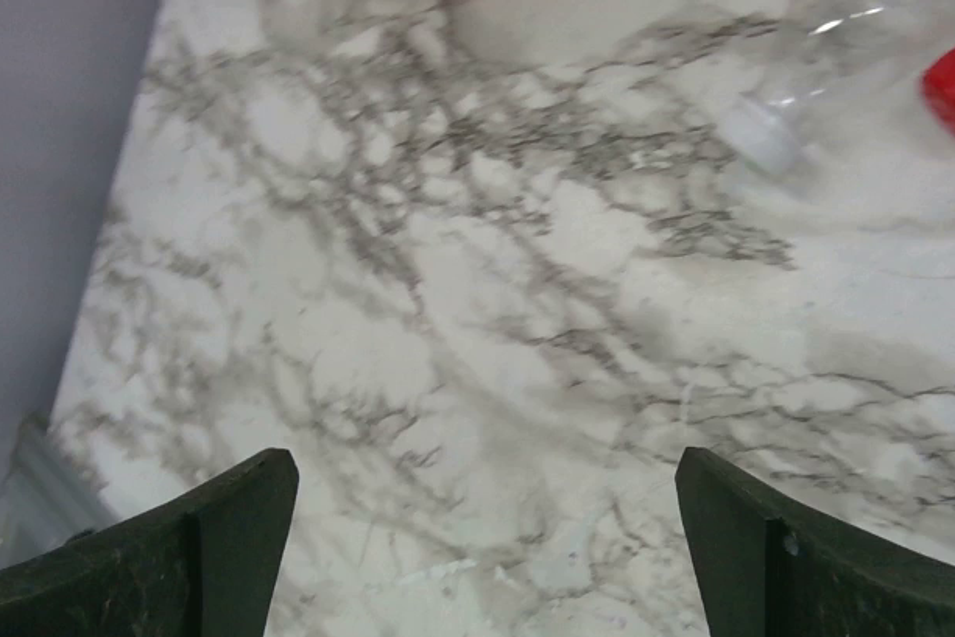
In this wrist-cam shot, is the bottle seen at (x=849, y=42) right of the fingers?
Yep.
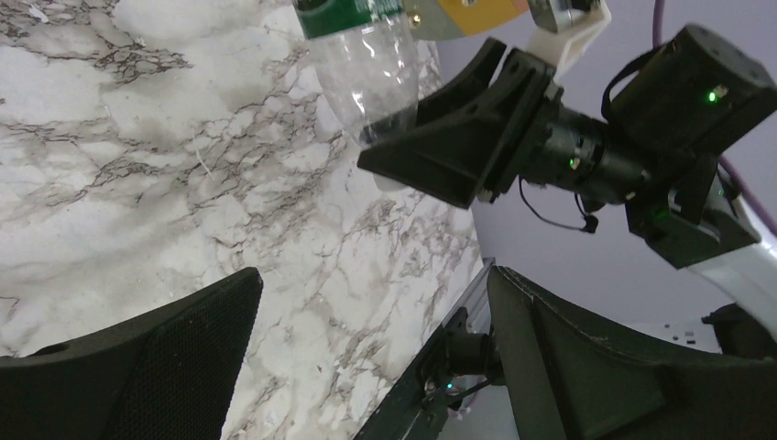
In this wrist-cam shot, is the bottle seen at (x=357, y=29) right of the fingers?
Nope.
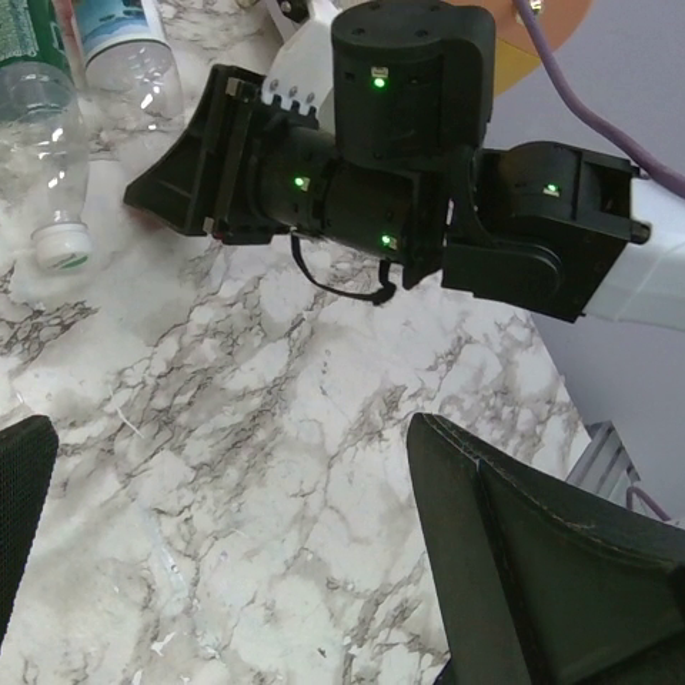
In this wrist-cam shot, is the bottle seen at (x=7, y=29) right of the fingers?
Nope.
